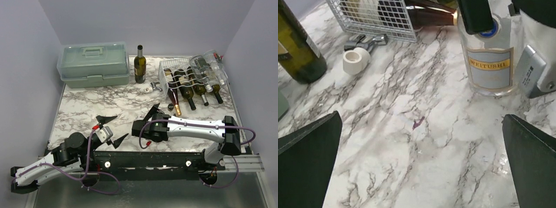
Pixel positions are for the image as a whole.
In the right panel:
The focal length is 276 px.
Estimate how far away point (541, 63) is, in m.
0.193
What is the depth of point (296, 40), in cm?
48.8
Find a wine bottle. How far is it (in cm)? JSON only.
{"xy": [491, 54], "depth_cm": 36.0}
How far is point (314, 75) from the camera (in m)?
0.543
